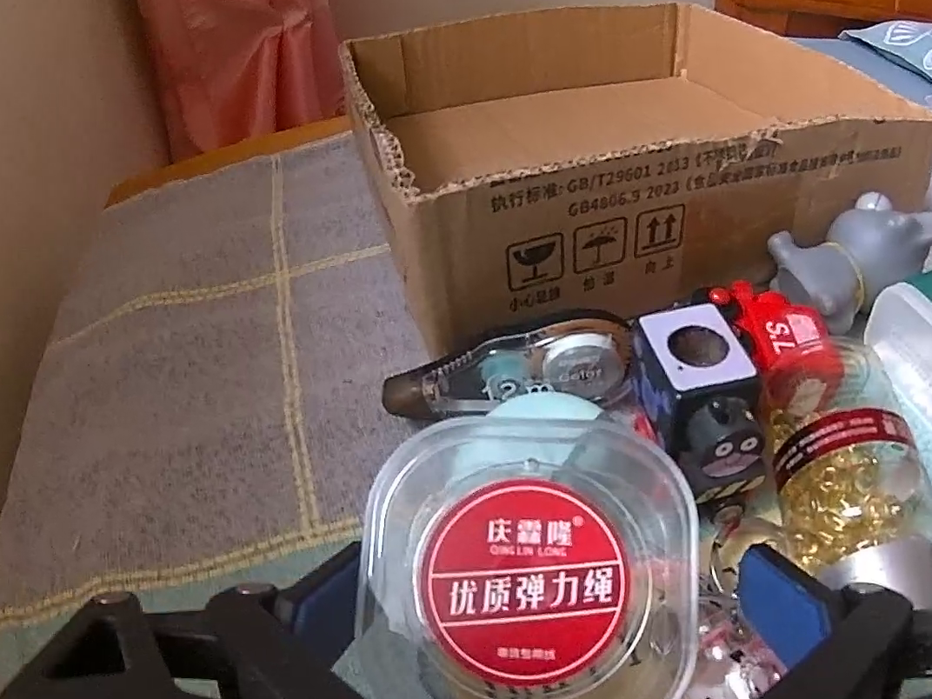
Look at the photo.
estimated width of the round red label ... 0.04 meters
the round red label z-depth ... 0.13 meters
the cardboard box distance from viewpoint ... 0.19 meters
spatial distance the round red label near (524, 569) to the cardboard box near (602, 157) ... 0.13 meters
